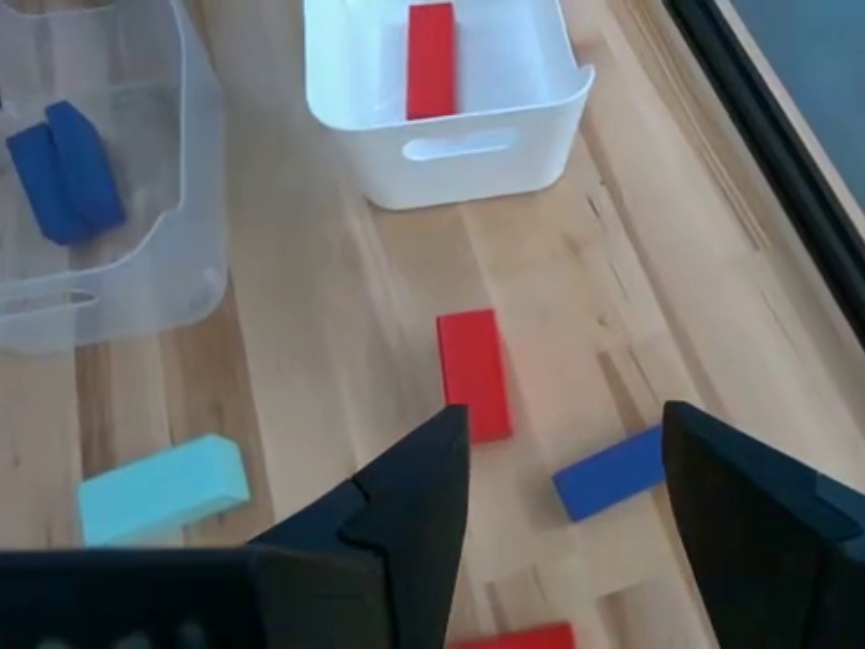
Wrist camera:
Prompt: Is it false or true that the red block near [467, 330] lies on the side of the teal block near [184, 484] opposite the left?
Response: true

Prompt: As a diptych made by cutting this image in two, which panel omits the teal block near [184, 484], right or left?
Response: right

